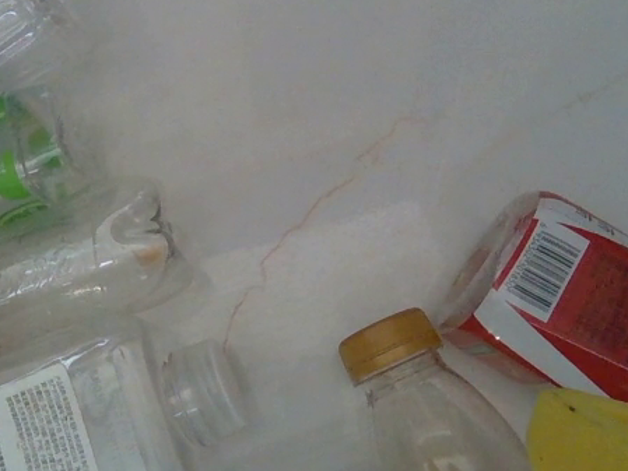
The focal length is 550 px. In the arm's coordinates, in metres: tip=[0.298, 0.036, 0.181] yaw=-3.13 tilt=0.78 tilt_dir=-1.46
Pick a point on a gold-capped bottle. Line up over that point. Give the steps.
Gold-capped bottle: pixel (420, 419)
Where the gripper would land: (290, 400)
Gap right in the image ≈ 0.052 m
Gap up in the image ≈ -0.007 m
Image right, in the arm's axes = (cos(yaw), sin(yaw)) = (cos(-3.13), sin(-3.13)) = (-1.000, -0.012)
Image up, in the arm's axes = (-sin(yaw), cos(yaw)) = (0.012, -1.000)
Move = gap right × image right + gap up × image up = 0.052 × (-1.000, -0.012) + (-0.007) × (0.012, -1.000) = (-0.052, 0.006) m
Target = tip + move = (0.298, 0.036) + (-0.052, 0.006) = (0.246, 0.042) m
Length of the move = √((-0.052)² + 0.006²) = 0.052 m
Lined up before moving (within 0.02 m)? 0.052 ≥ 0.02, so no
